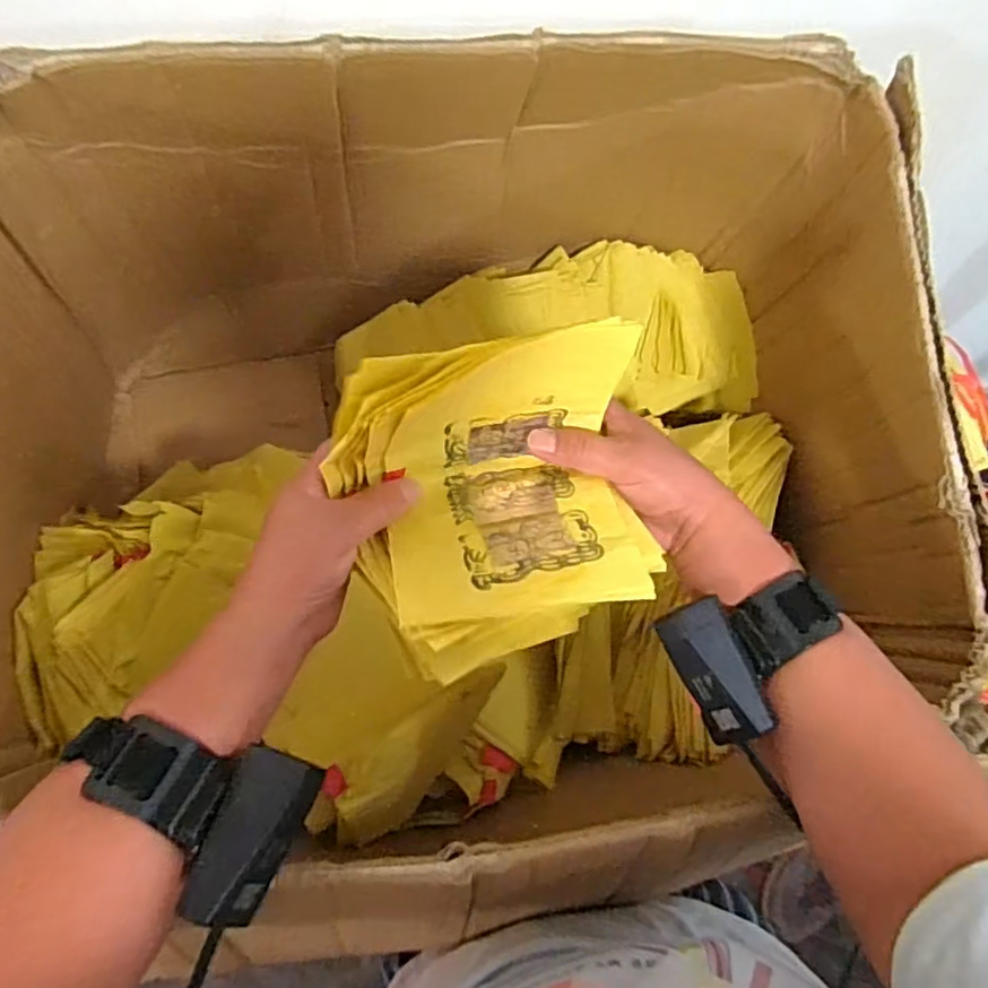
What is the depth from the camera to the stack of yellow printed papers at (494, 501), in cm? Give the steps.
Opposite edges: (635, 324), (435, 680)
True span parallel to the image plane ~ 20.5 cm
Span in the image = sqrt((635 - 435)**2 + (680 - 324)**2) = 408 px
Focal length ~ 720 px
Distance from the camera = focal length * true span / span in the image = 720 * 20.5 / 408 = 36.2 cm
